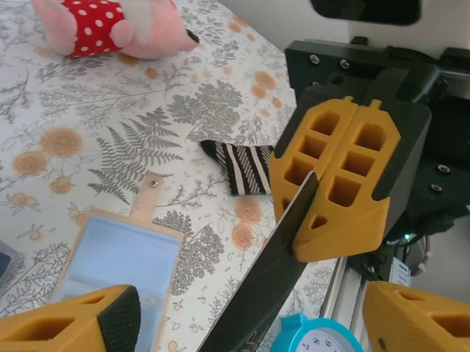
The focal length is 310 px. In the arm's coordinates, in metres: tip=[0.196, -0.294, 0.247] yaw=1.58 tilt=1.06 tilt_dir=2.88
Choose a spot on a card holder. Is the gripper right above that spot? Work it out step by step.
Card holder: at (117, 263)
Spot straight below the gripper: (242, 301)
Error right in the image ≈ -0.037 m
Error up in the image ≈ 0.072 m
Image right, in the arm's axes = (cos(yaw), sin(yaw)) = (cos(1.58), sin(1.58)) = (-0.009, 1.000)
Image up, in the arm's axes = (-sin(yaw), cos(yaw)) = (-1.000, -0.009)
Move = error right · image right + error up · image up = -0.037 · (-0.009, 1.000) + 0.072 · (-1.000, -0.009) = (-0.072, -0.038) m
New position = tip + move = (0.196, -0.294) + (-0.072, -0.038) = (0.124, -0.332) m
Distance to move = √((-0.072)² + (-0.038)²) = 0.081 m
Lined up (within 0.02 m)? 0.081 ≥ 0.02, so no
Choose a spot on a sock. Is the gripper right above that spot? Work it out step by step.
Sock: at (240, 165)
Spot straight below the gripper: (242, 301)
Error right in the image ≈ 0.095 m
Error up in the image ≈ 0.225 m
Image right, in the arm's axes = (cos(yaw), sin(yaw)) = (cos(1.58), sin(1.58)) = (-0.009, 1.000)
Image up, in the arm's axes = (-sin(yaw), cos(yaw)) = (-1.000, -0.009)
Move = error right · image right + error up · image up = 0.095 · (-0.009, 1.000) + 0.225 · (-1.000, -0.009) = (-0.226, 0.093) m
New position = tip + move = (0.196, -0.294) + (-0.226, 0.093) = (-0.030, -0.201) m
Distance to move = √((-0.226)² + 0.093²) = 0.244 m
Lined up (within 0.02 m)? 0.244 ≥ 0.02, so no
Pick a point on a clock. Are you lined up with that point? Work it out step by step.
Clock: at (318, 348)
Spot straight below the gripper: (242, 301)
Error right in the image ≈ 0.180 m
Error up in the image ≈ 0.001 m
Image right, in the arm's axes = (cos(yaw), sin(yaw)) = (cos(1.58), sin(1.58)) = (-0.009, 1.000)
Image up, in the arm's axes = (-sin(yaw), cos(yaw)) = (-1.000, -0.009)
Move = error right · image right + error up · image up = 0.180 · (-0.009, 1.000) + 0.001 · (-1.000, -0.009) = (-0.003, 0.180) m
New position = tip + move = (0.196, -0.294) + (-0.003, 0.180) = (0.193, -0.114) m
Distance to move = √((-0.003)² + 0.180²) = 0.180 m
Lined up (within 0.02 m)? 0.180 ≥ 0.02, so no
